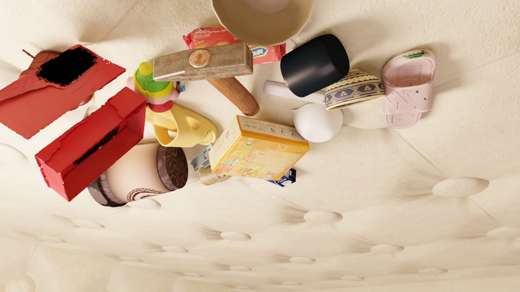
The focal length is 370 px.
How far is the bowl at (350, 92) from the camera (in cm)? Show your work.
Edges: (324, 102), (383, 85)
Actual size ≈ 11.7 cm
Apparent size = √((383 - 324)² + (102 - 85)²) = 61 px
Distance from the camera = focal length × actual size / apparent size = 370 × 11.7 / 61 = 71.0 cm
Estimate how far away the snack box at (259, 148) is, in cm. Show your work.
Edges: (214, 142), (304, 155)
Actual size ≈ 21.6 cm
Apparent size = √((304 - 214)² + (155 - 142)²) = 91 px
Distance from the camera = focal length × actual size / apparent size = 370 × 21.6 / 91 = 87.8 cm
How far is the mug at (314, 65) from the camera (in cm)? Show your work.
Edges: (284, 80), (345, 49)
Actual size ≈ 12.3 cm
Apparent size = √((345 - 284)² + (80 - 49)²) = 68 px
Distance from the camera = focal length × actual size / apparent size = 370 × 12.3 / 68 = 66.9 cm
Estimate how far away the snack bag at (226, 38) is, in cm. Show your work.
Edges: (182, 36), (281, 59)
Actual size ≈ 17.3 cm
Apparent size = √((281 - 182)² + (59 - 36)²) = 102 px
Distance from the camera = focal length × actual size / apparent size = 370 × 17.3 / 102 = 62.8 cm
